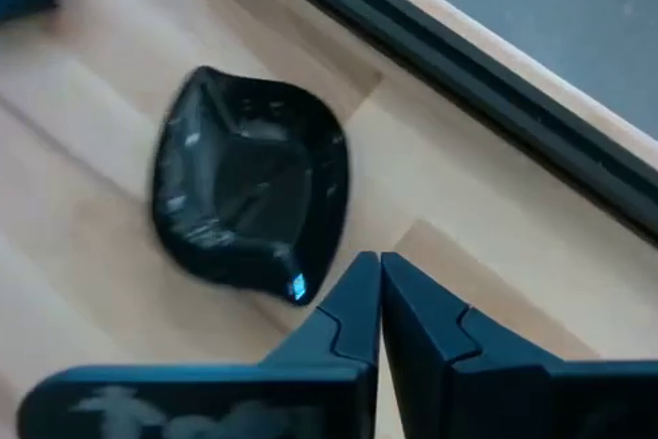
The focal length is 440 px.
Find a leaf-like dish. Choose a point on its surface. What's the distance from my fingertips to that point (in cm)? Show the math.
Where the fingertips would meet: pixel (389, 275), depth ≈ 10.9 cm
Leaf-like dish: pixel (315, 278), depth ≈ 17.3 cm
Ahead = object depth - fingertip depth = 17.3 - 10.9 = 6.4 cm
Right of the fingertips ≈ -2.3 cm
Down from the fingertips ≈ 1.2 cm
Distance = √(ahead² + right² + down²) = √(6.4² + (-2.3)² + 1.2²) = 6.9 cm
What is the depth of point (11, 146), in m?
0.216
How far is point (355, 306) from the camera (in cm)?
7.5
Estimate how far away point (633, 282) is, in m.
0.187
